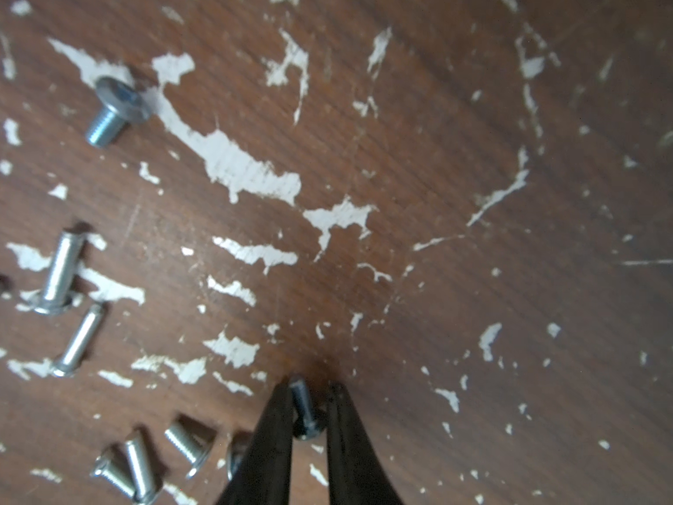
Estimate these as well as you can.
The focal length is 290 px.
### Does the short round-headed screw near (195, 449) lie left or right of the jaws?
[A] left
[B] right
[A]

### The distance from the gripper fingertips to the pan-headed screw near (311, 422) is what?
0.005 m

